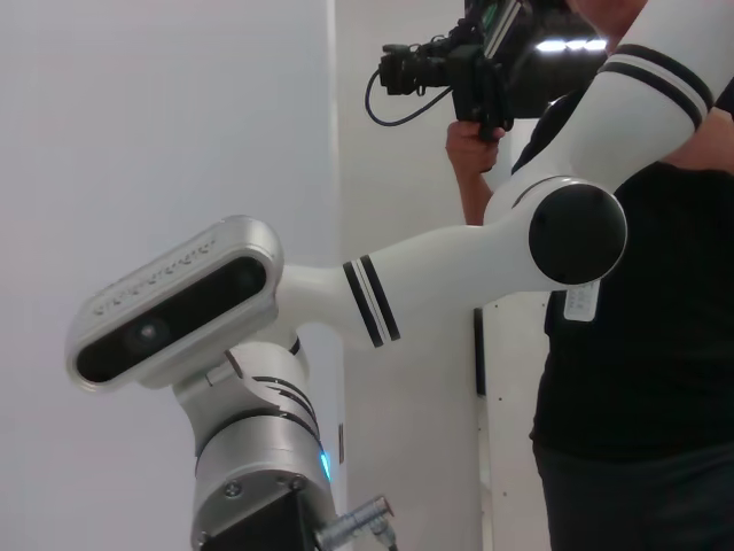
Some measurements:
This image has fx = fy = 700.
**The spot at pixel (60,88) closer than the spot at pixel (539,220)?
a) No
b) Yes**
a) No

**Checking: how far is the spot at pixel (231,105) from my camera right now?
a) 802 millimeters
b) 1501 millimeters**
a) 802 millimeters

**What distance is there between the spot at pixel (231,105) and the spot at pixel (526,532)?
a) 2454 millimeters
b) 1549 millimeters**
b) 1549 millimeters

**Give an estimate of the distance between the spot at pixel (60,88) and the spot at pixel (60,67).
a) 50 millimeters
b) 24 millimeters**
b) 24 millimeters

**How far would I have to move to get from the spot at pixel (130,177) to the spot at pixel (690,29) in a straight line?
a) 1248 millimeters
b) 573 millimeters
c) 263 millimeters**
b) 573 millimeters

